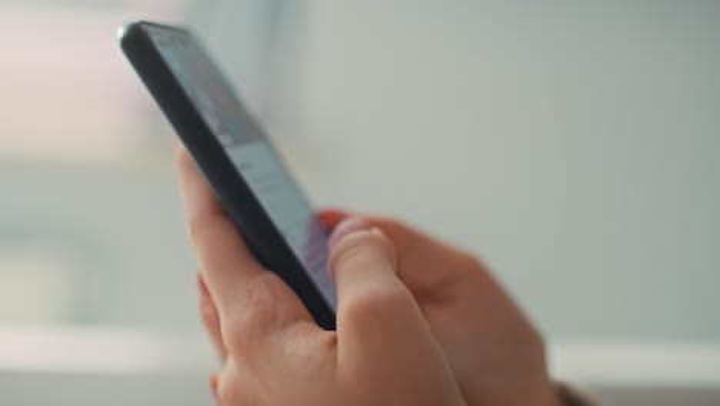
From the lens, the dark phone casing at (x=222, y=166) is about 18.2 inches away.
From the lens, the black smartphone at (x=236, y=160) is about 18.6 inches away.
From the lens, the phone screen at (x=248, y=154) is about 19.8 inches away.
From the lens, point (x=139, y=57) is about 17.9 inches away.
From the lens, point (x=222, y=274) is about 18.0 inches away.
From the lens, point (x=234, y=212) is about 18.5 inches away.
